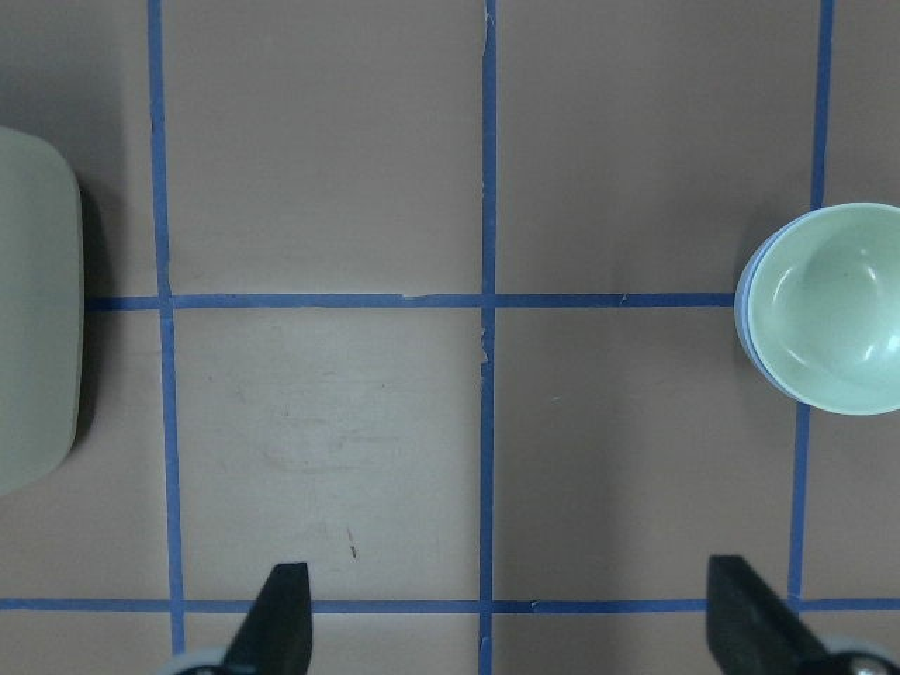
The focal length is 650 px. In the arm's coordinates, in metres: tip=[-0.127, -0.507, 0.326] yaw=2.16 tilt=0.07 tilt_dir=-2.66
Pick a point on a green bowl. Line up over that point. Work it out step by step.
Green bowl: at (830, 310)
Going straight down, the gripper lands at: (471, 394)
Gap right in the image ~ 0.264 m
Gap up in the image ~ 0.059 m
Image right, in the arm's axes = (cos(yaw), sin(yaw)) = (cos(2.16), sin(2.16)) = (-0.556, 0.831)
Image up, in the arm's axes = (-sin(yaw), cos(yaw)) = (-0.831, -0.556)
Move = gap right * image right + gap up * image up = 0.264 * (-0.556, 0.831) + 0.059 * (-0.831, -0.556) = (-0.196, 0.187) m
Goal = tip + move = (-0.127, -0.507) + (-0.196, 0.187) = (-0.323, -0.320) m
Distance to move = sqrt((-0.196)**2 + 0.187**2) = 0.271 m
Lined up before moving (within 0.02 m)? 0.271 >= 0.02, so no
